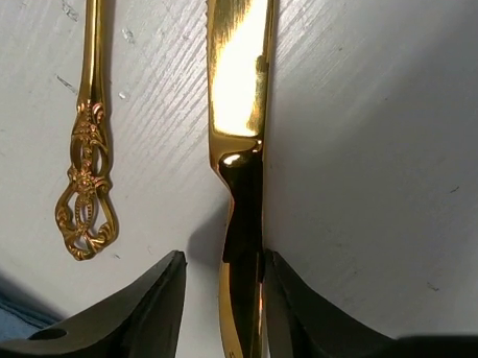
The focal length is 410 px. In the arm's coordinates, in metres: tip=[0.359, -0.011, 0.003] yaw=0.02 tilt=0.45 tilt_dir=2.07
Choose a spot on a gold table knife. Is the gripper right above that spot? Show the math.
Gold table knife: at (240, 64)
Where the gripper would land: (225, 261)
Gap right in the picture ≈ 0.006 m
Gap up in the picture ≈ 0.069 m
Picture right, in the arm's axes = (cos(yaw), sin(yaw)) = (cos(0.02), sin(0.02)) = (1.000, 0.020)
Picture up, in the arm's axes = (-sin(yaw), cos(yaw)) = (-0.020, 1.000)
Move = gap right * picture right + gap up * picture up = 0.006 * (1.000, 0.020) + 0.069 * (-0.020, 1.000) = (0.005, 0.069) m
Target = tip + move = (0.359, -0.011) + (0.005, 0.069) = (0.364, 0.058) m
Length of the move = sqrt(0.005^2 + 0.069^2) = 0.069 m
Lined up (within 0.02 m)? 0.069 >= 0.02, so no
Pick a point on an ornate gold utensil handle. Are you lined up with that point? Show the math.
Ornate gold utensil handle: at (88, 184)
Where the gripper would land: (225, 261)
Gap right in the picture ≈ -0.047 m
Gap up in the picture ≈ 0.028 m
Picture right, in the arm's axes = (cos(yaw), sin(yaw)) = (cos(0.02), sin(0.02)) = (1.000, 0.020)
Picture up, in the arm's axes = (-sin(yaw), cos(yaw)) = (-0.020, 1.000)
Move = gap right * picture right + gap up * picture up = -0.047 * (1.000, 0.020) + 0.028 * (-0.020, 1.000) = (-0.048, 0.027) m
Target = tip + move = (0.359, -0.011) + (-0.048, 0.027) = (0.311, 0.016) m
Length of the move = sqrt((-0.048)^2 + 0.027^2) = 0.055 m
Lined up (within 0.02 m)? 0.055 >= 0.02, so no
